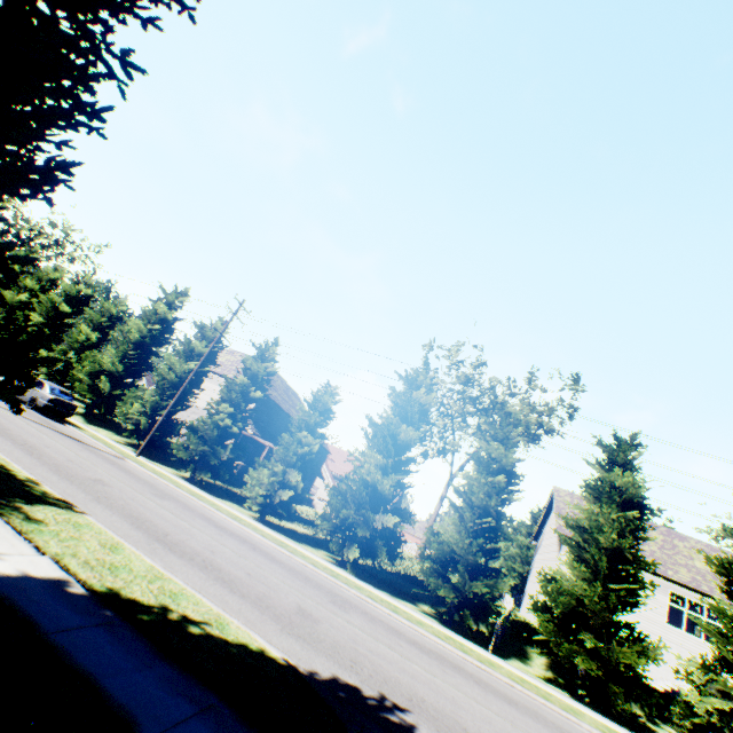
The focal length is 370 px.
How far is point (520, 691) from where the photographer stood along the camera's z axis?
1165 cm

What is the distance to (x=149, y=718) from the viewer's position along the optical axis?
11.1 feet

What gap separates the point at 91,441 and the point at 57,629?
63.2 ft

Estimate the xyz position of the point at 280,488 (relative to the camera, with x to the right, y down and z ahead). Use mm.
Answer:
(-4944, 6973, 20953)

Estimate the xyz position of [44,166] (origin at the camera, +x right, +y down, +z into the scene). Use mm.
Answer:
(-3584, -2222, 4074)

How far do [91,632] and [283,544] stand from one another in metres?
13.0

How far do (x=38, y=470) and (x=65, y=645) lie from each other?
8.24 m

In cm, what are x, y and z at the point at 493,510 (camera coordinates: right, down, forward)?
(625, 710, 1811)

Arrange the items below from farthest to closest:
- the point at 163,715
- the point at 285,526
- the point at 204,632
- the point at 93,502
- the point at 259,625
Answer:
the point at 285,526, the point at 93,502, the point at 259,625, the point at 204,632, the point at 163,715

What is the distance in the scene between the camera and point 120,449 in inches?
833

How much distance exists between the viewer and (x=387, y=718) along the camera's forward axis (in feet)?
18.8

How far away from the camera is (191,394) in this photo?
25828mm

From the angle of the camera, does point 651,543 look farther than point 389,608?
Yes

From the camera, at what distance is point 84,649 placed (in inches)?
152

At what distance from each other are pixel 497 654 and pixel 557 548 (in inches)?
519

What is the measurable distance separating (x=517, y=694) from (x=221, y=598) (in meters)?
9.84

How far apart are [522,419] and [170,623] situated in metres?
36.2

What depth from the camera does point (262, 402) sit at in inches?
1312

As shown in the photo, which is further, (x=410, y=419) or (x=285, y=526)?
(x=285, y=526)

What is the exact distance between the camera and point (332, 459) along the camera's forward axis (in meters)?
65.5

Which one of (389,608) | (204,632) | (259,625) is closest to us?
(204,632)

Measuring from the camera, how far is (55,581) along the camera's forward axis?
4844 millimetres

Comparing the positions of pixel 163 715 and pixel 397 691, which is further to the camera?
pixel 397 691
